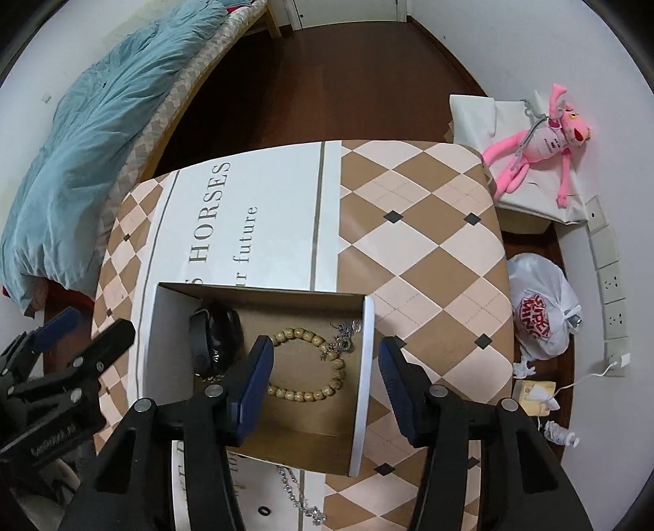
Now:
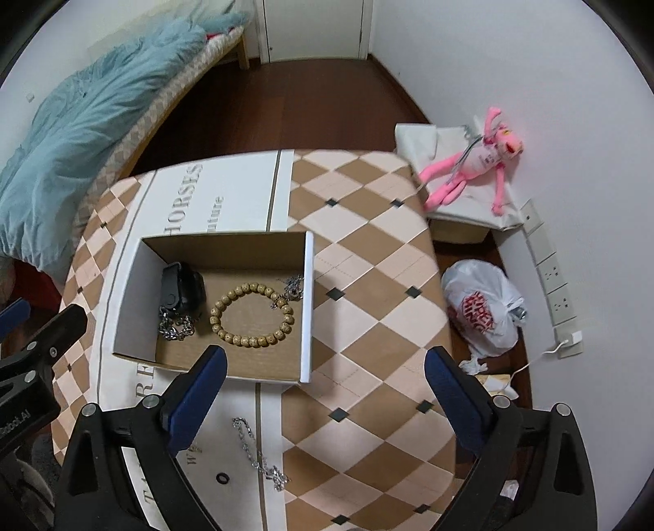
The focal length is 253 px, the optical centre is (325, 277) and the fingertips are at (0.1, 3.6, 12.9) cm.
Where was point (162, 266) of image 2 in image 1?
[188, 309]
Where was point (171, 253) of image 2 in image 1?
[197, 292]
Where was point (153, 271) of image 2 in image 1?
[179, 312]
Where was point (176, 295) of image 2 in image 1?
[207, 355]
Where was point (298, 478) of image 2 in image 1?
[336, 516]
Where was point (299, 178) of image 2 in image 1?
[350, 181]
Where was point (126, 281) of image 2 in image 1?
[150, 322]
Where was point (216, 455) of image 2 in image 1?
[259, 492]
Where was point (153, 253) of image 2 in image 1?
[176, 294]
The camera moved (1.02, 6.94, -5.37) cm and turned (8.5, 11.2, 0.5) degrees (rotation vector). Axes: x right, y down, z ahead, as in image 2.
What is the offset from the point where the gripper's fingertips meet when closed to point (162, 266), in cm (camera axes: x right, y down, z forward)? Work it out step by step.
Match in image 1: (188, 309)
Lens distortion: large, but it has little effect on this depth
With the camera's turn undone = (188, 309) rotated by (-8.5, -11.2, -0.5) degrees = (109, 358)
Disparity in y = 358 − 266 = 92 px
Pixels from centre = 358 − 277 = 81 px
Depth = (focal length × move down − pixels from centre × move ahead) ÷ disparity = (253 × 6.94 − 81 × (-5.37)) ÷ 92 = (1755.82 − (-434.97)) ÷ 92 = 2190.79 ÷ 92 = 23.8 cm
Right of the camera ≈ -18.1 cm
Down from the camera ≈ -1.3 cm
From the fingertips = (right, down, depth) − fingertips = (-18.1, -1.3, 23.8) − (0.1, 3.6, 12.9) = (-18.2, -4.9, 10.9) cm
Between the fingers? no
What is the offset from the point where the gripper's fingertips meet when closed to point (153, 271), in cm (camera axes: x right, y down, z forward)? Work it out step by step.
Match in image 1: (179, 312)
Lens distortion: too large to triangulate
Estimated depth ≈ 22.4 cm
Right of the camera ≈ -18.3 cm
Down from the camera ≈ -0.7 cm
From the fingertips = (right, down, depth) − fingertips = (-18.3, -0.7, 22.4) − (0.1, 3.6, 12.9) = (-18.4, -4.3, 9.5) cm
Between the fingers? no
